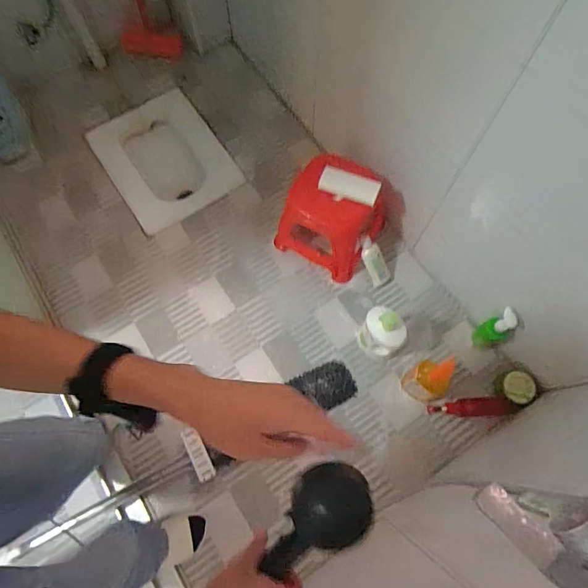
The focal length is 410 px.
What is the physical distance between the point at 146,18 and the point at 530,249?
1.73 meters

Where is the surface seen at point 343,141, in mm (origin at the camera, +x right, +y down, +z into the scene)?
(179, -551, 1490)

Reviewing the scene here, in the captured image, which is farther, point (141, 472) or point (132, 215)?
point (132, 215)

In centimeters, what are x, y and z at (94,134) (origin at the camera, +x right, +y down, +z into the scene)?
(-82.5, -65.7, 170.8)

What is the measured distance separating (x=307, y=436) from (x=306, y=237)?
106.6 cm

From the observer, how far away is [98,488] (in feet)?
4.19

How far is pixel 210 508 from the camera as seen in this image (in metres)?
1.14

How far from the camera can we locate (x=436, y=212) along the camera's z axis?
1265 mm

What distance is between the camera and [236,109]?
1.58 metres

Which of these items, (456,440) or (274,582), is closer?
(274,582)

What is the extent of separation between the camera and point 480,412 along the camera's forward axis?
120.8cm

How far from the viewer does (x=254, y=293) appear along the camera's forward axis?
1.40 m

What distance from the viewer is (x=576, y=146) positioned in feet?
3.15

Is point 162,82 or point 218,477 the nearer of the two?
point 218,477

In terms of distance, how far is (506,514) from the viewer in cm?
46.6

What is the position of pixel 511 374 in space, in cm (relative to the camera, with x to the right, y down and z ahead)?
(65.0, 24.1, 123.4)

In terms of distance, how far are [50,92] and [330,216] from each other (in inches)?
49.45

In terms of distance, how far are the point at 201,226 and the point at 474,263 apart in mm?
936

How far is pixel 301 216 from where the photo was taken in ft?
4.33

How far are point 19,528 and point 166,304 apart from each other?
0.81 metres

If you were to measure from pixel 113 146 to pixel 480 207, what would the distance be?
1.43 m

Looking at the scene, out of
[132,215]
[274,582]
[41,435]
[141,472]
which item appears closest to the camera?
[274,582]

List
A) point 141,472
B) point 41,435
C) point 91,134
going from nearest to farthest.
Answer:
point 41,435 → point 141,472 → point 91,134
